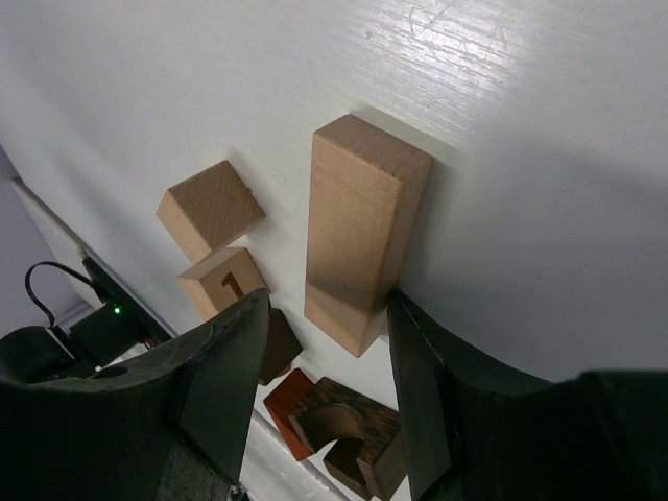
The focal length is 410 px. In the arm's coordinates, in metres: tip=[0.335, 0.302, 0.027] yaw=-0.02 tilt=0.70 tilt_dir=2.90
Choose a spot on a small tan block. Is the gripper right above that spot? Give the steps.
Small tan block: pixel (210, 209)
Going straight down, the gripper lands at: (330, 297)
Offset right in the picture ≈ -0.058 m
Offset up in the picture ≈ 0.016 m
Picture right, in the arm's axes = (cos(yaw), sin(yaw)) = (cos(-0.02), sin(-0.02)) = (1.000, -0.020)
Picture up, in the arm's axes = (-sin(yaw), cos(yaw)) = (0.020, 1.000)
Move = offset right * picture right + offset up * picture up = -0.058 * (1.000, -0.020) + 0.016 * (0.020, 1.000) = (-0.058, 0.017) m
New position = tip + move = (0.335, 0.302) + (-0.058, 0.017) = (0.277, 0.319) m
Distance to move = sqrt((-0.058)^2 + 0.017^2) = 0.060 m
Lined up (within 0.02 m)? 0.060 >= 0.02, so no
